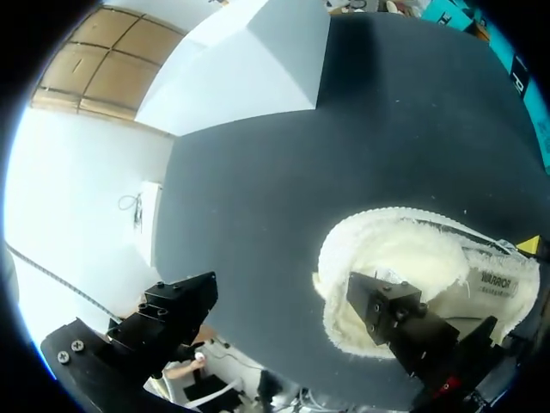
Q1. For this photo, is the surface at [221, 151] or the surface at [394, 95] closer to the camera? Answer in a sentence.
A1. Of the surface at [221, 151] and the surface at [394, 95], the shallower in depth is the surface at [394, 95].

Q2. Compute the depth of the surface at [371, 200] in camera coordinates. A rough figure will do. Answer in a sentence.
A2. From the lens, the surface at [371, 200] is about 16 cm away.

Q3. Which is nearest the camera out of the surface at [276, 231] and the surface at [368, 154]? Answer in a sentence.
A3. Looking at the surface at [276, 231] and the surface at [368, 154], the camera sits closer to the surface at [368, 154].

